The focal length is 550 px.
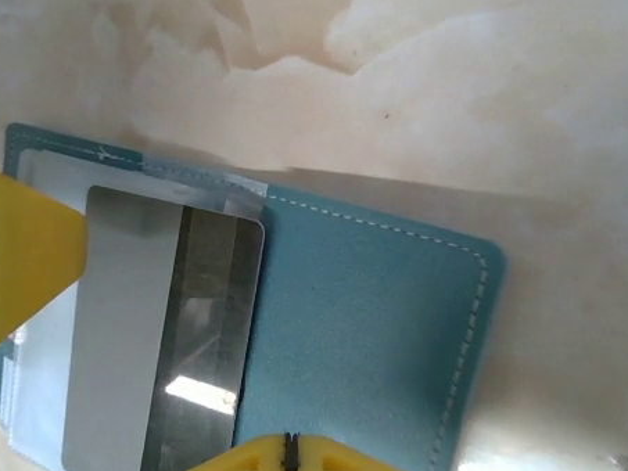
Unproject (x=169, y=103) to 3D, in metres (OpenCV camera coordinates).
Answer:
(-0.040, -0.037, 0.152)

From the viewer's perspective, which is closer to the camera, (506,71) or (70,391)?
(506,71)

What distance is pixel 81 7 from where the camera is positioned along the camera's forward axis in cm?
16.4

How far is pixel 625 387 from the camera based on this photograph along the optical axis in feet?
0.359

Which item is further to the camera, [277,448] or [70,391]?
[70,391]

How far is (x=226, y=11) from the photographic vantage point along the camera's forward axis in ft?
0.469

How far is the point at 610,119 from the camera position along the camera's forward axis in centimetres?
10.9

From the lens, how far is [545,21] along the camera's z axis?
11.2 centimetres

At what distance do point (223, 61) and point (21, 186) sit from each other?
0.065 meters

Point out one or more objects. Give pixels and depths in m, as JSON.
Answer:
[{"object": "teal card holder", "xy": [373, 323], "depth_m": 0.128}]

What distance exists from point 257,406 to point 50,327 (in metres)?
0.075

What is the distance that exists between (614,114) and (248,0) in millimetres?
89

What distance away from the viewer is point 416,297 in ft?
0.407

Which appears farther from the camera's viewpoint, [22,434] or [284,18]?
[22,434]

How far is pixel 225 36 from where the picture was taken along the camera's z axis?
0.144 metres

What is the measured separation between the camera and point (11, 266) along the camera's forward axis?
0.326 ft

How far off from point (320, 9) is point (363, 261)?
61 millimetres

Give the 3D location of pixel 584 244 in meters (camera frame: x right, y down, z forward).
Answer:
(0.054, 0.002, 0.111)
